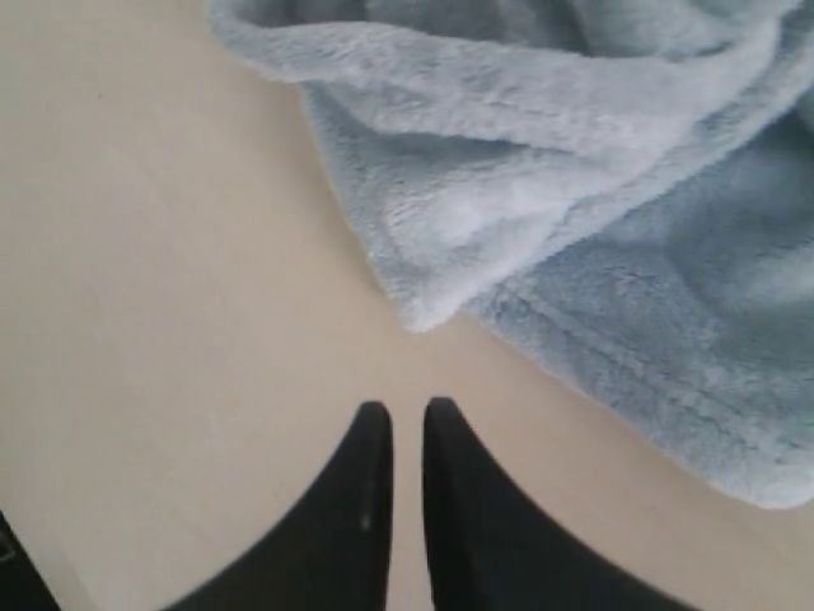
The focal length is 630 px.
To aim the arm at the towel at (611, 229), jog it 73 mm to the right and 12 mm up.
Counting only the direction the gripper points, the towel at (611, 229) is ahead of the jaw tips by 108 mm.
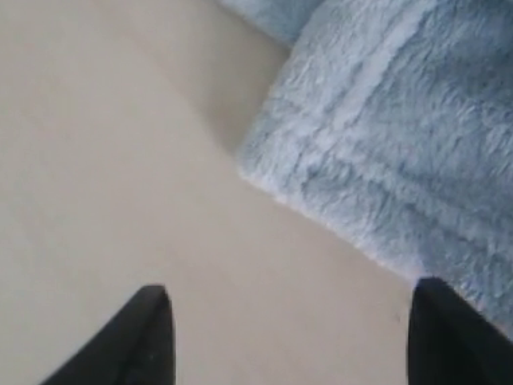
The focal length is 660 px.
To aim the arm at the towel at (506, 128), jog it 50 mm to the right and 25 mm up.
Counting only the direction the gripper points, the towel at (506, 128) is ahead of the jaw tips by 40 mm.
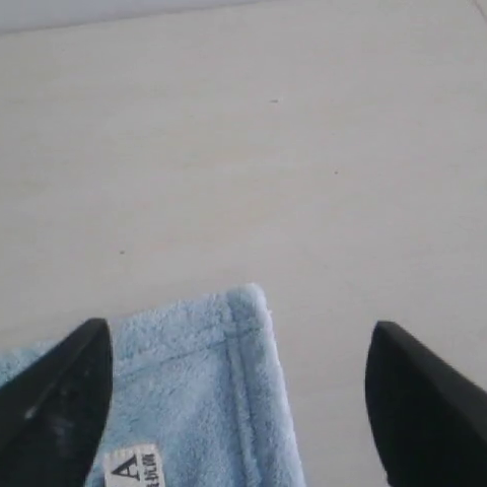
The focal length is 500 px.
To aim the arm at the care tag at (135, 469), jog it 41 mm to the left and 84 mm down.
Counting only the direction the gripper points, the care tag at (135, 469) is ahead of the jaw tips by 47 mm.
